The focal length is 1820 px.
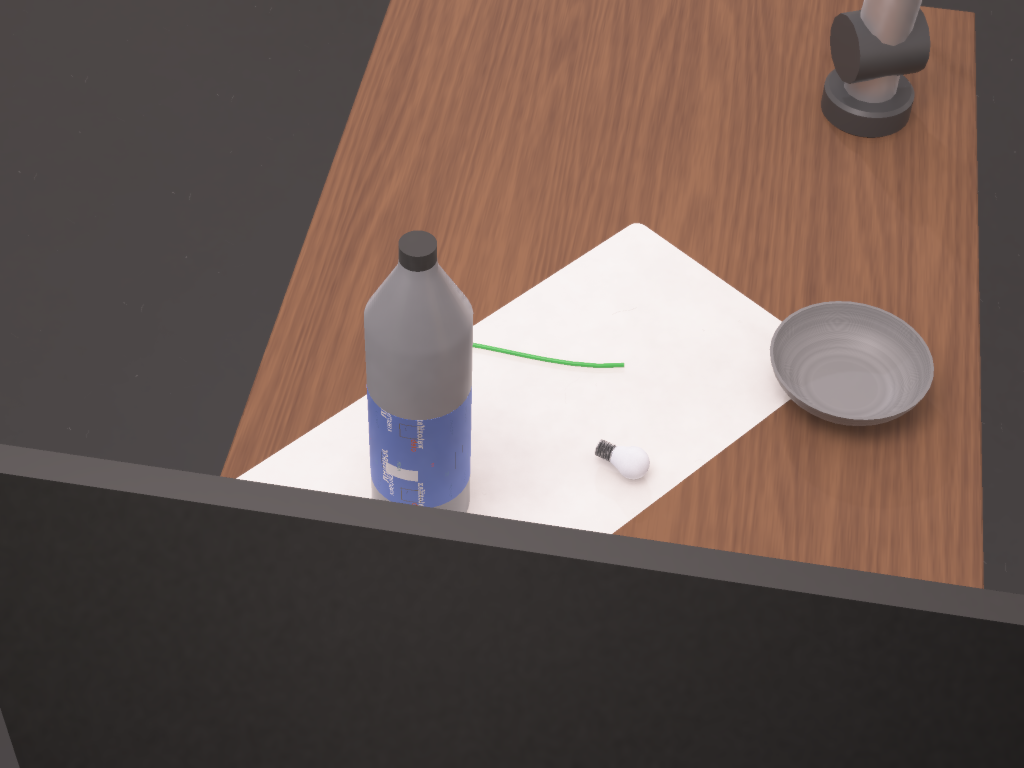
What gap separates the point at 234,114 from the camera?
9.724 ft

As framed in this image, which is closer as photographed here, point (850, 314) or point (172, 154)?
point (850, 314)

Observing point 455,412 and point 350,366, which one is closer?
point 455,412

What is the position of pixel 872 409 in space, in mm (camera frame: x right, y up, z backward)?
(340, -24, -1715)

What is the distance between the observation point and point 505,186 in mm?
1923

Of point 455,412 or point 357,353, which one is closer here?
point 455,412

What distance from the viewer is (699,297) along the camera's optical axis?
181.7 centimetres

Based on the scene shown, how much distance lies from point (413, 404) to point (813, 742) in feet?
1.72

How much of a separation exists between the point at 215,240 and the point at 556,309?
1088mm

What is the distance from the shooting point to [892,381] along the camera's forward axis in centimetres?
173.8

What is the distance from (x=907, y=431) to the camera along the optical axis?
1.70m

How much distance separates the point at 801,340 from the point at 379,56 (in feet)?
2.05

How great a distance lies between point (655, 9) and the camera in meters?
2.15

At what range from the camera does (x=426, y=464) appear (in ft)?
5.02

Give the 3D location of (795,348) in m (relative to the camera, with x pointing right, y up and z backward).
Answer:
(0.273, 0.034, -1.752)

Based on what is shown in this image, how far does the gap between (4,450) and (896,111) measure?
4.059 ft

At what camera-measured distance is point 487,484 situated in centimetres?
164.5
